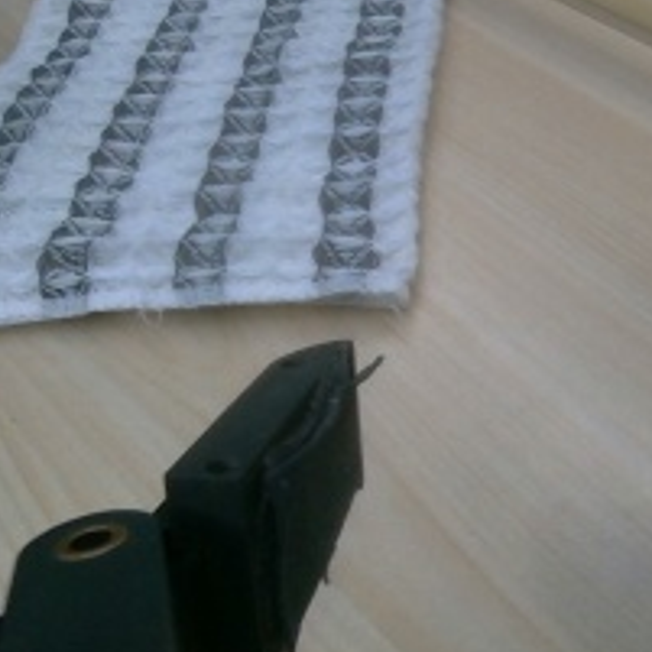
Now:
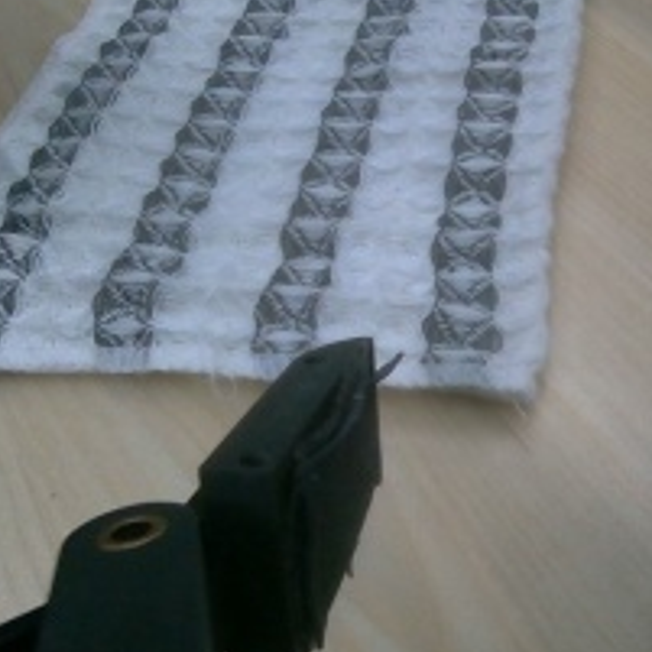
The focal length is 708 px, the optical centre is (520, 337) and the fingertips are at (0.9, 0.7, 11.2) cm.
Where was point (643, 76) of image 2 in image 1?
[495, 55]
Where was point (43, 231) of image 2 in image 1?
out of view
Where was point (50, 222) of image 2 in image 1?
out of view
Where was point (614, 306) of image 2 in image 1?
[473, 229]
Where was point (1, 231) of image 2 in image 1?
out of view
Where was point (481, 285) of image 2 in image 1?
[361, 220]
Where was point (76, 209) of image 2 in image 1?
[17, 197]
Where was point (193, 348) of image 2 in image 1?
[123, 291]
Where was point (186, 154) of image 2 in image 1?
[111, 147]
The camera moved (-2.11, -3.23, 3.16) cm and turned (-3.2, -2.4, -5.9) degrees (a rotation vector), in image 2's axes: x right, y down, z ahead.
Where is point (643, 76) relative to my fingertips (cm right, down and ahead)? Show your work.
Match in image 1: (495, 55)
Lens distortion: small
Corrected for the turn = (495, 55) rotated by (3.2, 2.4, 5.9) degrees = (556, 9)
Disparity in x = 556 - 643 = -87 px
Pixels from centre = 556 - 520 = 36 px
Depth = (focal length × move right - pixels from centre × move ahead) / disparity = (708 × (-2.11) - 36 × 3.16) / (-87) = (-1493.88 - 113.76) / (-87) = -1607.64 / (-87) = 18.5 cm
Right of the camera = (x - centre x) × depth / focal length = (643 - 520) × 18.5 / 708 = 3.2 cm
Down from the camera = (y - centre y) × depth / focal length = (76 - 337) × 18.5 / 708 = -6.8 cm
Offset = (right, down, depth) - fingertips = (3.2, -6.8, 18.5) - (0.9, 0.7, 11.2) = (2.3, -7.5, 7.3) cm
Is that point where the fingertips would close? no
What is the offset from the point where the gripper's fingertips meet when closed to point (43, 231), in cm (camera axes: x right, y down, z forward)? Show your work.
Match in image 1: out of view, so can't triangulate
Depth ≈ 15.7 cm
Right of the camera = (x - centre x) × depth / focal length = (43 - 520) × 15.7 / 708 = -10.6 cm
Down from the camera = (y - centre y) × depth / focal length = (231 - 337) × 15.7 / 708 = -2.4 cm
Offset = (right, down, depth) - fingertips = (-10.6, -2.4, 15.7) - (0.9, 0.7, 11.2) = (-11.5, -3.1, 4.5) cm
Is that point where the fingertips would close? no
